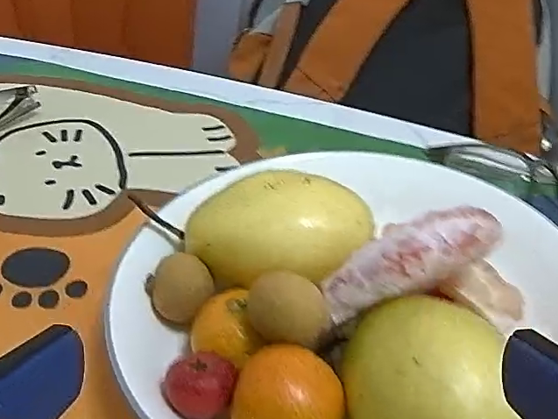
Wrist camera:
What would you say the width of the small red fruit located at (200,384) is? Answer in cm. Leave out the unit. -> 2.5
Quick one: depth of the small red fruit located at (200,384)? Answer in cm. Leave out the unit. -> 21.4
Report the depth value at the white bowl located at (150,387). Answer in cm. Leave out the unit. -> 22.0
